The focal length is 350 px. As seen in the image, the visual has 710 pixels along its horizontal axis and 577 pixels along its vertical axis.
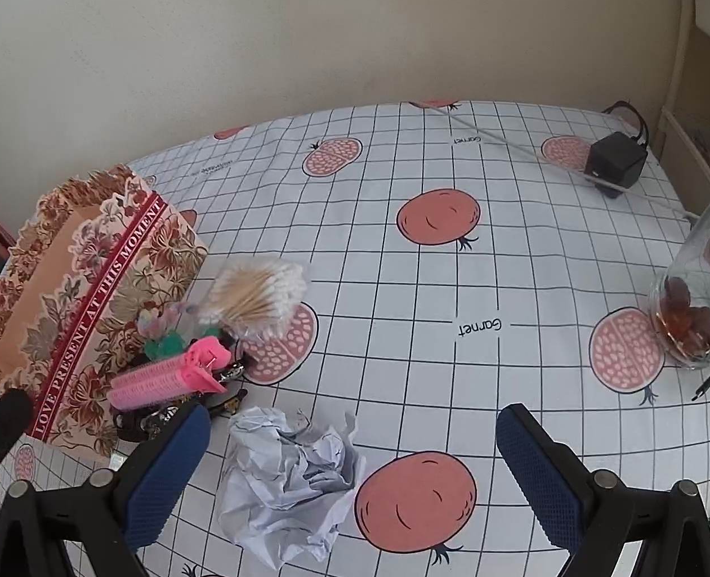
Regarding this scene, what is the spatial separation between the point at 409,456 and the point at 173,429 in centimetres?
14.8

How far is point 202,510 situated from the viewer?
0.190 meters

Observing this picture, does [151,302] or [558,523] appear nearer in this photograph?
[558,523]

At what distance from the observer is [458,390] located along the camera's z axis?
0.667 feet

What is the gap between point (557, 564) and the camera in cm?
12.7

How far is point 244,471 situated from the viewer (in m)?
0.146

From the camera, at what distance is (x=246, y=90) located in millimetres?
465

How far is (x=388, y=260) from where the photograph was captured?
0.268 metres

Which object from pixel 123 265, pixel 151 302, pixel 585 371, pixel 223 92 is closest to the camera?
pixel 585 371

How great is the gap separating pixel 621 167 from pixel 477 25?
0.260 m

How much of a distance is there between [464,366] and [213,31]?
0.536 m

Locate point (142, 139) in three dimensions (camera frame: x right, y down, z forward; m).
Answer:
(-0.428, -0.308, 0.561)

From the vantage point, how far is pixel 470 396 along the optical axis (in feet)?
0.655

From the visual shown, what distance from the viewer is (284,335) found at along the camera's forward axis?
0.799 feet

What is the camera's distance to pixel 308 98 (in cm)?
47.0

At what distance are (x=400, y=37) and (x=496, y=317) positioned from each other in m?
0.379

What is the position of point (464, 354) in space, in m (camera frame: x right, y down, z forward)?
(0.071, 0.043, 0.215)

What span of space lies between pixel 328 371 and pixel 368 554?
0.124 meters

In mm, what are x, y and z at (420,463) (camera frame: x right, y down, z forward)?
(39, 103, 185)

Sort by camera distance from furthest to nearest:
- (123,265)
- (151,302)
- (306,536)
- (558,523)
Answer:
1. (151,302)
2. (123,265)
3. (306,536)
4. (558,523)

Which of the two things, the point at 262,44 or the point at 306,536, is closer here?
the point at 306,536

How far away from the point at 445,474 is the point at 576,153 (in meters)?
0.329

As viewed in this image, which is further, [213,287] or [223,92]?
[223,92]
